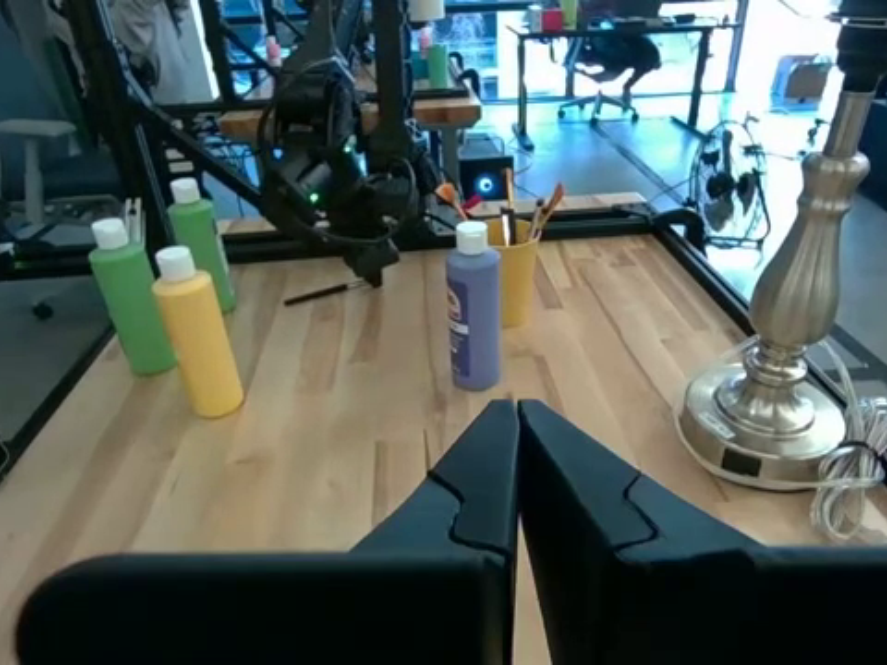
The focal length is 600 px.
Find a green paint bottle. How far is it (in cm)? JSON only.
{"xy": [122, 268], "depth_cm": 57.0}
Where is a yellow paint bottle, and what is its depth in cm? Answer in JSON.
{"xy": [183, 289], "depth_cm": 50.2}
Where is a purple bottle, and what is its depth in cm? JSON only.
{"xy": [475, 261], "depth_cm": 52.8}
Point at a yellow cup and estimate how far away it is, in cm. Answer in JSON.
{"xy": [520, 255], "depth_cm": 64.1}
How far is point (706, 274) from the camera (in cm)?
75.6
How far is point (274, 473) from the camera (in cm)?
50.5
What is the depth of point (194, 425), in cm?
56.1
